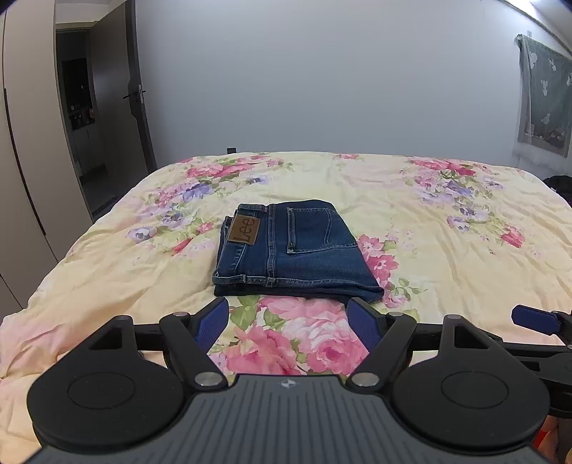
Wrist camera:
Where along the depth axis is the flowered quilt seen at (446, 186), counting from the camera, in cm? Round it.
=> 73 centimeters.
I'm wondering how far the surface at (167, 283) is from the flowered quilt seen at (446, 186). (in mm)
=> 825 millimeters.
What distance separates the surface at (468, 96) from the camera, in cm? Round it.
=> 152 centimeters.
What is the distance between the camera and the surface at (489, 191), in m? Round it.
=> 0.69 meters.
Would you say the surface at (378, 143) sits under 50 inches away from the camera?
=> No.
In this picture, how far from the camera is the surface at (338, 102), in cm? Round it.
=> 182 centimeters.
